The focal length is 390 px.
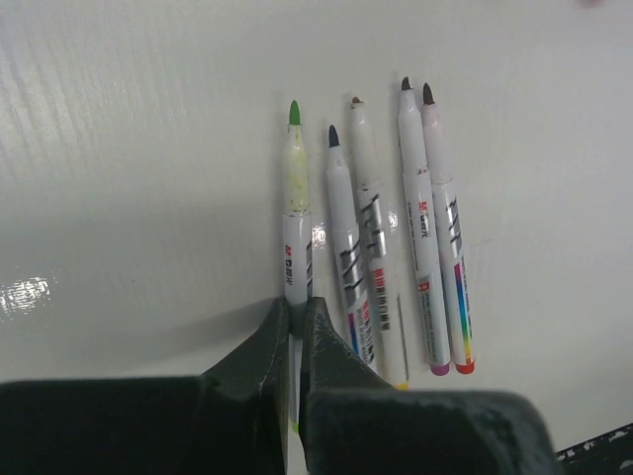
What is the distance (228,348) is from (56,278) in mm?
61

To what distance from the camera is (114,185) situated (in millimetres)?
111

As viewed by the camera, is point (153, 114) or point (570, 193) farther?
point (570, 193)

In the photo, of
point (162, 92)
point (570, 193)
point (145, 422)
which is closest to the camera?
point (145, 422)

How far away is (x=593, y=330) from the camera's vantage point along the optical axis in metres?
0.208

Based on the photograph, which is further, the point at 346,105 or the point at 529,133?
the point at 529,133

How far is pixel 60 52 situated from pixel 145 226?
0.050 m

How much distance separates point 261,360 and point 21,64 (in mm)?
94

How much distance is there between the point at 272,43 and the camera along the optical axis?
109mm

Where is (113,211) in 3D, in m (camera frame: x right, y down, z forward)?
(-0.062, -0.009, 0.114)

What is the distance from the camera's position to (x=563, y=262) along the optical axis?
0.180 metres

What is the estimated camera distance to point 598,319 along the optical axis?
0.675 ft

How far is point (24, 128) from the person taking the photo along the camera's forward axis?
100mm

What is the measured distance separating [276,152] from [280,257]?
0.036 m

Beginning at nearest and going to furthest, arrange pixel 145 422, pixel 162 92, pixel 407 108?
1. pixel 145 422
2. pixel 162 92
3. pixel 407 108

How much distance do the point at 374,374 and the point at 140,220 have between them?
83mm

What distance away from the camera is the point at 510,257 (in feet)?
0.554

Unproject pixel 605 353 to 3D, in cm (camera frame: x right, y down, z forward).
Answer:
(16.5, 6.6, 22.1)

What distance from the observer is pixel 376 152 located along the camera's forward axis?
0.431 feet

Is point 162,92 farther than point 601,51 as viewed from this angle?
No

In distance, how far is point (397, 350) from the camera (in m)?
0.164

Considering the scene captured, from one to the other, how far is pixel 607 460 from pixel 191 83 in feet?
1.144

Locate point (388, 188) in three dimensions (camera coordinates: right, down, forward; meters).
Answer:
(0.024, -0.019, 0.137)
